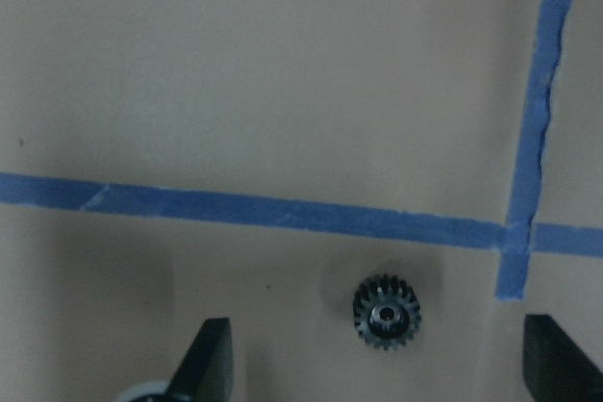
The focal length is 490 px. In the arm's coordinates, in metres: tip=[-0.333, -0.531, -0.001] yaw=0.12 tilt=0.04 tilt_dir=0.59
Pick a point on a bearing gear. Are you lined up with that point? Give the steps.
Bearing gear: at (387, 313)
Going straight down, the gripper lands at: (374, 326)
Gap right in the picture ≈ 0.004 m
Gap up in the picture ≈ 0.003 m
Picture right, in the arm's axes = (cos(yaw), sin(yaw)) = (cos(0.12), sin(0.12)) = (0.993, 0.120)
Picture up, in the arm's axes = (-sin(yaw), cos(yaw)) = (-0.120, 0.993)
Move = gap right × picture right + gap up × picture up = 0.004 × (0.993, 0.120) + 0.003 × (-0.120, 0.993) = (0.004, 0.003) m
New position = tip + move = (-0.333, -0.531) + (0.004, 0.003) = (-0.329, -0.528) m
Length of the move = √(0.004² + 0.003²) = 0.005 m
Lined up (within 0.02 m)? 0.005 < 0.02, so yes
